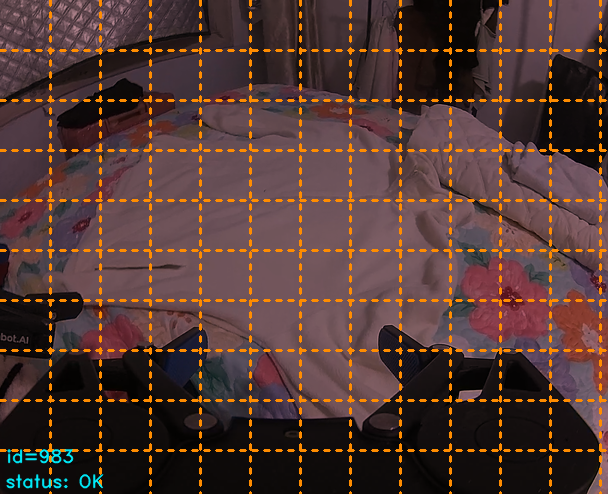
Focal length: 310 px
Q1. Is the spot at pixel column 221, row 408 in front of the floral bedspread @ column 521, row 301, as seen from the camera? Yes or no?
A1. yes

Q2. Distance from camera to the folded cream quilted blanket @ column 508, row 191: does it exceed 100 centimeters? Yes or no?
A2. no

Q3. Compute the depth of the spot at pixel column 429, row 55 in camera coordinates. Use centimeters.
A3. Estimated at 104.5 centimeters.

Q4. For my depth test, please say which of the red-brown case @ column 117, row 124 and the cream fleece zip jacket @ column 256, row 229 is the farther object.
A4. The red-brown case, it's more distant.

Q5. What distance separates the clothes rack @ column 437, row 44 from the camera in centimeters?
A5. It's about 99.6 centimeters away.

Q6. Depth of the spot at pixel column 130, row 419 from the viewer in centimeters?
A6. Depth: 5.1 centimeters.

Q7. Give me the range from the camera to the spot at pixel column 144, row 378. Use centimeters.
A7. It's 7.0 centimeters away.

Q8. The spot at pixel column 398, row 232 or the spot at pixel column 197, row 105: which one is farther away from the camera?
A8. The spot at pixel column 197, row 105 is the farther one.

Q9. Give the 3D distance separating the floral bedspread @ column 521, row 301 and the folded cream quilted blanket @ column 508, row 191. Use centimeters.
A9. Just about 23.4 centimeters.

